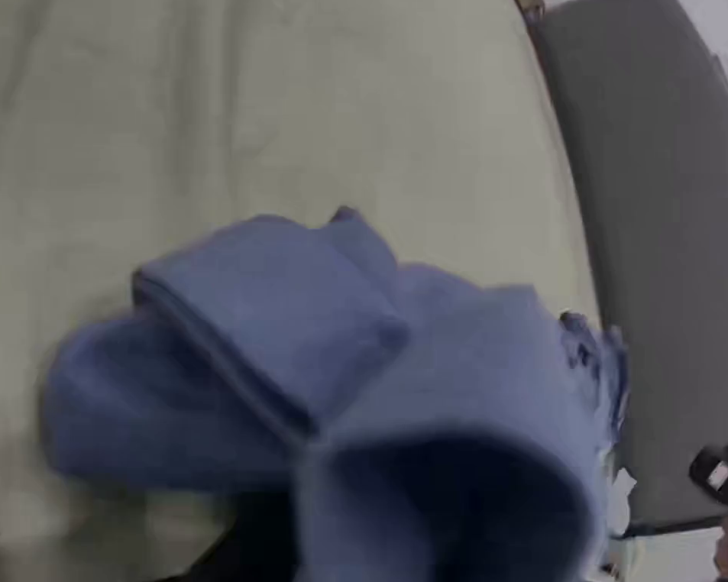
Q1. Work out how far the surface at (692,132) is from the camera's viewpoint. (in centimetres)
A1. approx. 80.3 centimetres

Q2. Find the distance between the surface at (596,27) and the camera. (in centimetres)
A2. approx. 99.5 centimetres

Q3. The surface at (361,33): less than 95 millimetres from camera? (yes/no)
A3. no

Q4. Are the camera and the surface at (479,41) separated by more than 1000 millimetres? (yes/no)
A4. no

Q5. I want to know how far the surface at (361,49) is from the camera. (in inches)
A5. approx. 8.7 inches

